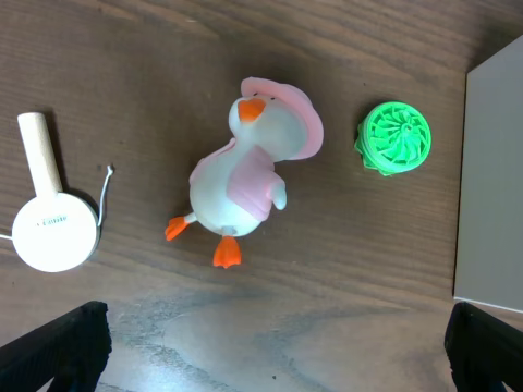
Input: How far am I from the pink-white toy located at (x=238, y=186), measured at the fingertips? Reply in plain English.
Output: Distance is 11.9 cm.
Input: how far left-right is the round green ribbed toy located at (x=392, y=145) relative to the hand
Reply in plain English.
Output: About 8.6 cm right.
Input: Report the distance the round green ribbed toy located at (x=392, y=145) lies ahead of the fingertips along the gripper's heading. Reply in plain English.
Output: 17.2 cm from the fingertips.
